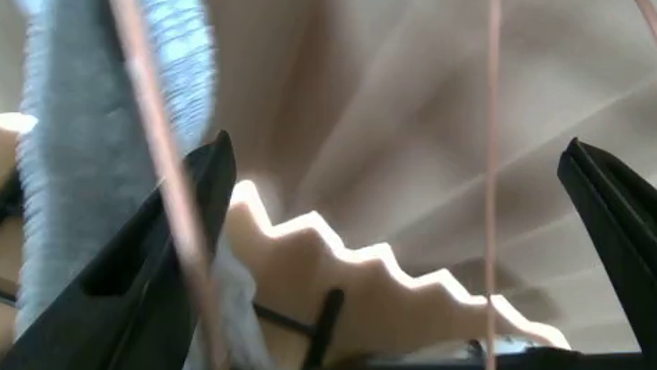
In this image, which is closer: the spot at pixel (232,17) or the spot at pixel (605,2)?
The spot at pixel (605,2) is closer.
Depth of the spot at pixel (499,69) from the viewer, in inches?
21.2 inches, roughly.
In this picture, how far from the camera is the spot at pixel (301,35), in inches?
Close to 22.1 inches.
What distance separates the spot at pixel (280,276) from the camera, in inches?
Maybe 41.0 inches.
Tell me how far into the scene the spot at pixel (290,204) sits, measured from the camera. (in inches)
It's 42.5 inches away.
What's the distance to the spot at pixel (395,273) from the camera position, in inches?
It's 44.2 inches away.
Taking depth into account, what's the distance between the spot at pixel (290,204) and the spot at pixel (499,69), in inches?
Best guess: 25.4 inches.
